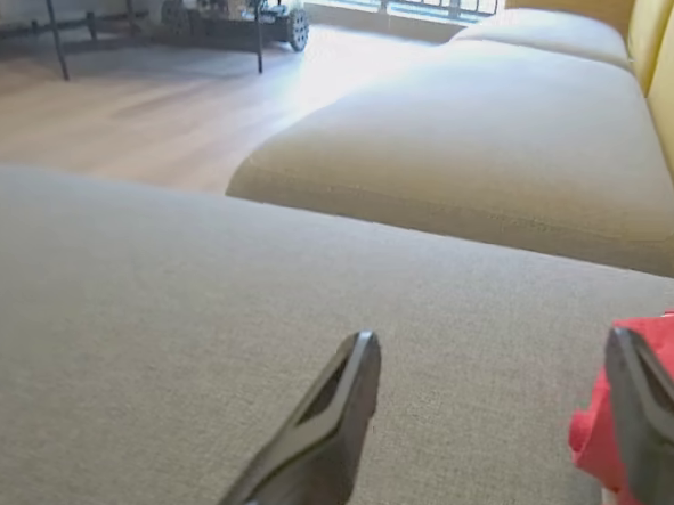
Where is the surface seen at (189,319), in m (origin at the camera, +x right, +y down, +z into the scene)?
(-0.078, 0.038, 0.336)

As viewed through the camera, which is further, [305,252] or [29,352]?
[305,252]

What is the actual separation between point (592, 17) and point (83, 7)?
2.236 meters

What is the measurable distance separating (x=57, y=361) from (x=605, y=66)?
1.392 m

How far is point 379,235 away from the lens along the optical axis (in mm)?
437

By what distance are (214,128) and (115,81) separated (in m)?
0.665

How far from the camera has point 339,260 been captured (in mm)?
400

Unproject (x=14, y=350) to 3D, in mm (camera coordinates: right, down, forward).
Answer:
(-155, 49, 317)

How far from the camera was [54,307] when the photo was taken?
1.148 feet

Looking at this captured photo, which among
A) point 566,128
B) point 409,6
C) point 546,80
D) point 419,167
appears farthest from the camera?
point 409,6

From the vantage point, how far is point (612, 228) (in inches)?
22.44

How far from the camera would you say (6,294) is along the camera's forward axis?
1.188ft

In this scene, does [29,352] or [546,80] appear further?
[546,80]

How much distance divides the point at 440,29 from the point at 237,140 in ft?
7.573

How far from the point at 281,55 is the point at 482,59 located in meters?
1.913

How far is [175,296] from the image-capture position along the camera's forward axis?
0.355 metres

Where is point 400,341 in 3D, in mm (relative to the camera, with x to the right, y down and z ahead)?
(35, 49, 312)

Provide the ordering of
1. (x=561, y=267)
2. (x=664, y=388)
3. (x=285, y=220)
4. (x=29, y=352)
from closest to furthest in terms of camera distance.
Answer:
(x=664, y=388), (x=29, y=352), (x=561, y=267), (x=285, y=220)

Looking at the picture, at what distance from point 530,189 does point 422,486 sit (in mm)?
459

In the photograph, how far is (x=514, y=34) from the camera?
1.704m

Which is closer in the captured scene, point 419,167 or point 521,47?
point 419,167

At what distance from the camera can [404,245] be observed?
423 millimetres

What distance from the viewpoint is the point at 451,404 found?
0.265 m
